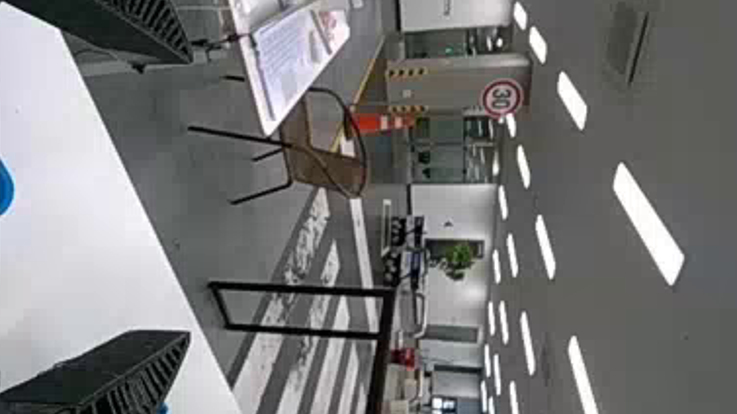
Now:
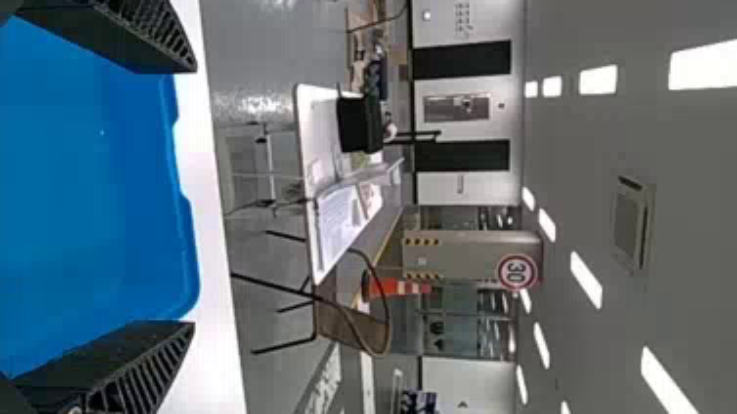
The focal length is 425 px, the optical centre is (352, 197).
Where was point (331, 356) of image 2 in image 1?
[317, 196]
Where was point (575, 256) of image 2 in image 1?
[564, 77]
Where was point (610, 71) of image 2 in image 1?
out of view
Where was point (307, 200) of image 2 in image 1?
[240, 36]
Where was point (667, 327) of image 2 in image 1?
[646, 143]
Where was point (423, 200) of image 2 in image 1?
[407, 26]
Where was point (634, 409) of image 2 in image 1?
[602, 218]
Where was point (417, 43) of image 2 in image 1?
out of view
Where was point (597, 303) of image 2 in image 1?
[580, 124]
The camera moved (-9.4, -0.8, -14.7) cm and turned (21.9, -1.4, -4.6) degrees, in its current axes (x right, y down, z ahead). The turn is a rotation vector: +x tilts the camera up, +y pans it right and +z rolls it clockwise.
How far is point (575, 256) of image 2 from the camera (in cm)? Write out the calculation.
Same point in image 1: (564, 77)
Lens distortion: small
Corrected for the turn = (564, 77) rotated by (-21.9, 1.4, 4.6) degrees = (574, 260)
Parallax in y = 260 - 256 = 4 px, too small to triangulate
Depth ≈ 569.9 cm
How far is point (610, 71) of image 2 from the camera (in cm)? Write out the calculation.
Same point in image 1: out of view, so can't triangulate
Depth ≈ 444.2 cm
